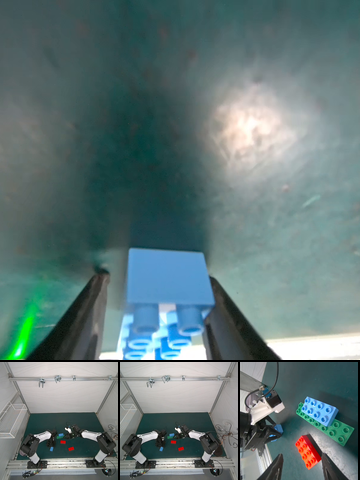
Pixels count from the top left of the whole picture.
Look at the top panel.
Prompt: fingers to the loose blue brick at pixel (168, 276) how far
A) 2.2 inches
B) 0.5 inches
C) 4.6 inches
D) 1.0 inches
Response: D) 1.0 inches

